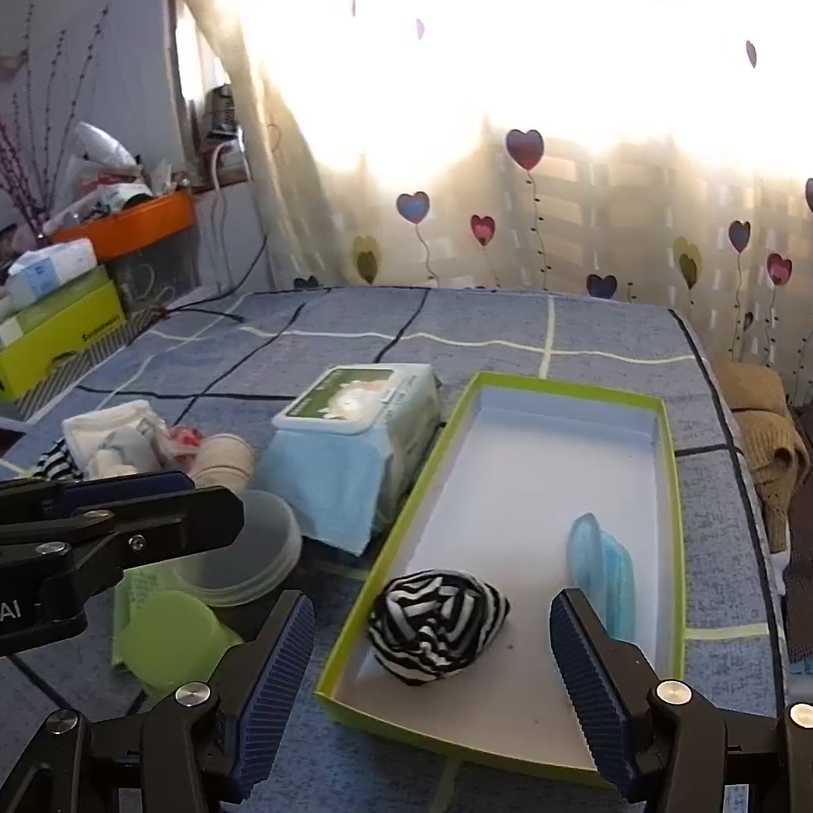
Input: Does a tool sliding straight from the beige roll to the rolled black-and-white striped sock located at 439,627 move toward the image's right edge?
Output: yes
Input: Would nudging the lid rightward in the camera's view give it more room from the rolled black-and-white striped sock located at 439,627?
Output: no
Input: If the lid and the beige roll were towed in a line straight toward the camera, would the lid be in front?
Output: yes
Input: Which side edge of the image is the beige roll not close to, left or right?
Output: right
